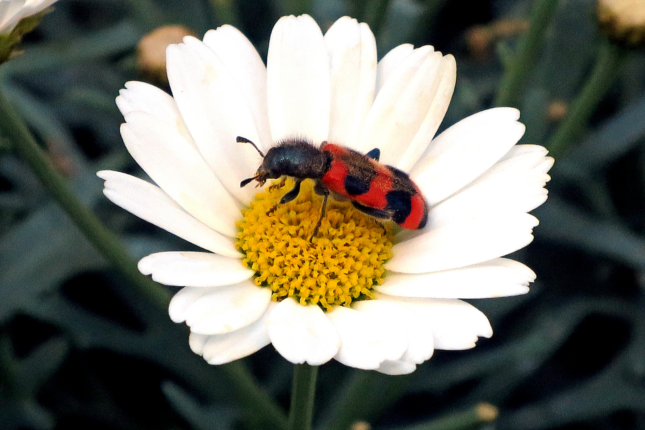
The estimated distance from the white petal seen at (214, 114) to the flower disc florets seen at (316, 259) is 14 millimetres.
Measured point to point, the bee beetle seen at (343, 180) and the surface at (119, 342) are 36 millimetres apart.
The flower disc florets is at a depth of 80 millimetres.
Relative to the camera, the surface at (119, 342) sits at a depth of 103 millimetres.
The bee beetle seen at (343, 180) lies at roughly 79 millimetres from the camera.
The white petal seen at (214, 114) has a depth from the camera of 80 millimetres.
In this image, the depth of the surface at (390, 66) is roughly 85 millimetres.
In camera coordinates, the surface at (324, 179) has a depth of 80 millimetres.
